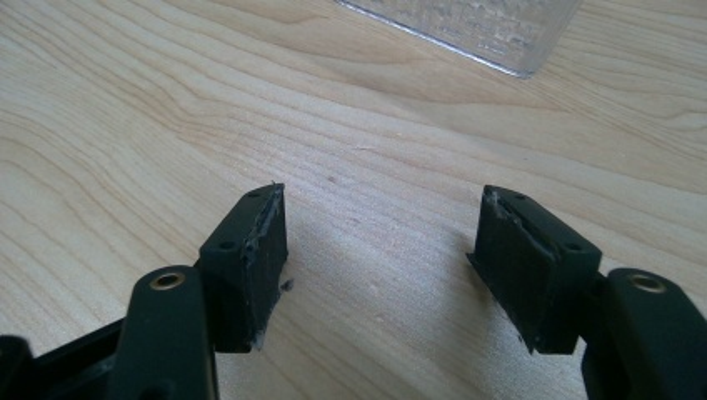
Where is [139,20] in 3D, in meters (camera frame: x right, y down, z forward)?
(-0.096, -0.080, 0.161)

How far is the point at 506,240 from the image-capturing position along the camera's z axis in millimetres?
80

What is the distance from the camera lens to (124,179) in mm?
120

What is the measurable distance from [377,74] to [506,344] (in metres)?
0.11

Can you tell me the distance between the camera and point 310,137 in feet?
0.42

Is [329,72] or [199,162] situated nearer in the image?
[199,162]

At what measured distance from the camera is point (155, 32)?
15.7cm

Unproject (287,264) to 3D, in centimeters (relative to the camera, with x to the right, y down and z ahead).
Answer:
(-1.9, 1.9, 10.6)

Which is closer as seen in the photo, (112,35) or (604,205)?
(604,205)

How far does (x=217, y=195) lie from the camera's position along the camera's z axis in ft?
0.38

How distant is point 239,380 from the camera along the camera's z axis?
0.298ft

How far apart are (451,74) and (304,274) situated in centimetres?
9.8

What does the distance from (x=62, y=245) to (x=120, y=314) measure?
31mm

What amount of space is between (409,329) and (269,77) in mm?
107

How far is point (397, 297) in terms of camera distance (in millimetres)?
101

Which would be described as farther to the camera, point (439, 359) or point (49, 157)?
point (49, 157)

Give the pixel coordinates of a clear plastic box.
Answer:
[474, 29]

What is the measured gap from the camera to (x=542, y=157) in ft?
0.41
